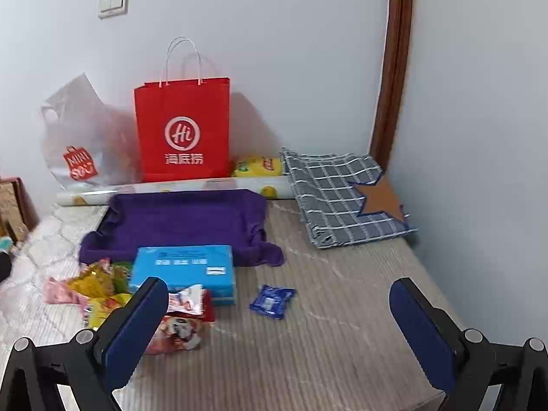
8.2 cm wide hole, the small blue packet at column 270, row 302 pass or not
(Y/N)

Y

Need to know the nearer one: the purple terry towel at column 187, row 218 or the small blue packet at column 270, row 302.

The small blue packet

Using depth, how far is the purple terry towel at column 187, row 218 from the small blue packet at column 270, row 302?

27.9 cm

